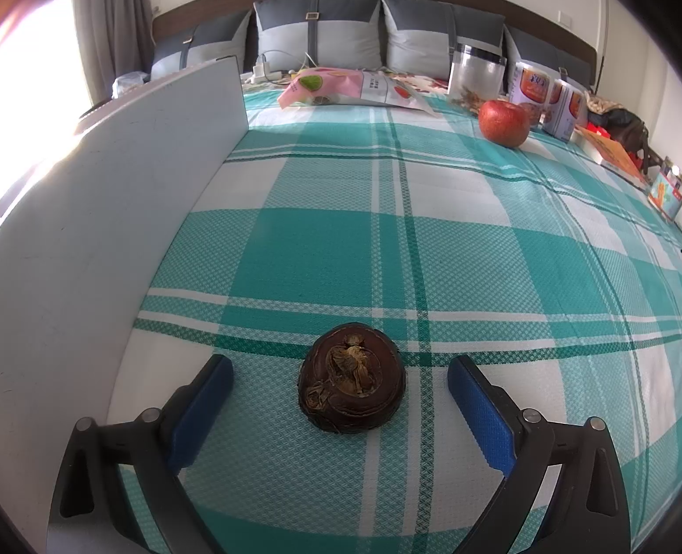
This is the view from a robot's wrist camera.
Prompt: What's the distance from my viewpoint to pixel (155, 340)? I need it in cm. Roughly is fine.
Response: Around 11 cm.

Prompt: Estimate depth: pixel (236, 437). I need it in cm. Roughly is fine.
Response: Around 9 cm.

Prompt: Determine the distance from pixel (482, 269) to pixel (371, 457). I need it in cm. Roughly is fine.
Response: About 11 cm.

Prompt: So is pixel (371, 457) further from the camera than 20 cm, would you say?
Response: no

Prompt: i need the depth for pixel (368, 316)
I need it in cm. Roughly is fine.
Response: Roughly 12 cm from the viewpoint.

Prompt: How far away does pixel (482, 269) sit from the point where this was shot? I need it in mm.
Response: Pixel (482, 269) sits about 140 mm away.

